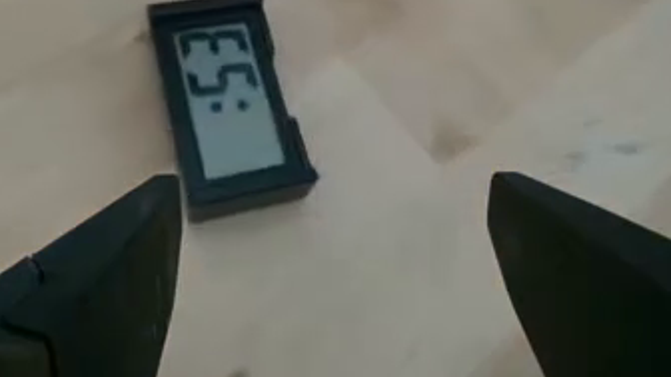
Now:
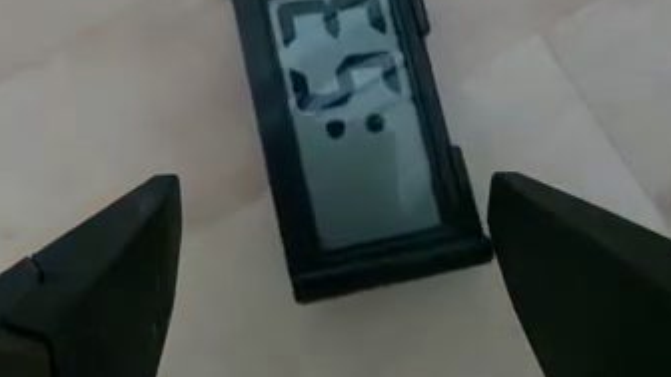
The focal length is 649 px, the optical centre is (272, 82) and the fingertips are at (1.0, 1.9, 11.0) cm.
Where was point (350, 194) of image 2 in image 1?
[226, 146]
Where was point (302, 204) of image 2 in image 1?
[195, 155]
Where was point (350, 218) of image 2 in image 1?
[226, 162]
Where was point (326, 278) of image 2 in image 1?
[211, 201]
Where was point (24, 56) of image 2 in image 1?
out of view
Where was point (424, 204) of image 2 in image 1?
[273, 151]
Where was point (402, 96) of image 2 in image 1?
[258, 89]
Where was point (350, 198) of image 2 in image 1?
[226, 149]
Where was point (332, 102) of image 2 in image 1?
[214, 92]
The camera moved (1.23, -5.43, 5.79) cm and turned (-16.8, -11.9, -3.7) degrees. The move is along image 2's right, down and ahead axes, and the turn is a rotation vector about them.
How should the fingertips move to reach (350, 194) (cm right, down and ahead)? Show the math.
Match in image 1: (226, 146)
Lens distortion: small
With the camera's turn undone = (226, 146) rotated by (16.8, 11.9, 3.7) degrees = (365, -46)
Parallax in y = -46 - 194 = -240 px
Pixels from centre = -46 - 82 = -128 px
Depth = (focal length × move down - pixels from centre × move ahead) / parallax = (649 × (-5.43) - (-128) × 5.79) / (-240) = (-3524.07 - (-741.12)) / (-240) = -2782.95 / (-240) = 11.6 cm
Right of the camera = (x - centre x) × depth / focal length = (350 - 272) × 11.6 / 649 = 1.4 cm
Down from the camera = (y - centre y) × depth / focal length = (194 - 82) × 11.6 / 649 = 2.0 cm
From the fingertips = (right, down, depth) - fingertips = (1.4, 2.0, 11.6) - (1.0, 1.9, 11.0) = (0.4, 0.1, 0.6) cm
If I closed now, would that point be between the fingertips? maybe
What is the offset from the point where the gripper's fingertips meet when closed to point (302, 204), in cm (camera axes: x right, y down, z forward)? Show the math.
Match in image 1: (195, 155)
Lens distortion: small
With the camera's turn undone = (195, 155) rotated by (16.8, 11.9, 3.7) degrees = (333, -38)
Parallax in y = -38 - 204 = -242 px
Pixels from centre = -38 - 82 = -120 px
Depth = (focal length × move down - pixels from centre × move ahead) / parallax = (649 × (-5.43) - (-120) × 5.79) / (-242) = (-3524.07 - (-694.8)) / (-242) = -2829.27 / (-242) = 11.7 cm
Right of the camera = (x - centre x) × depth / focal length = (302 - 272) × 11.7 / 649 = 0.5 cm
Down from the camera = (y - centre y) × depth / focal length = (204 - 82) × 11.7 / 649 = 2.2 cm
From the fingertips = (right, down, depth) - fingertips = (0.5, 2.2, 11.7) - (1.0, 1.9, 11.0) = (-0.5, 0.3, 0.7) cm
If I closed now, would that point be between the fingertips? maybe
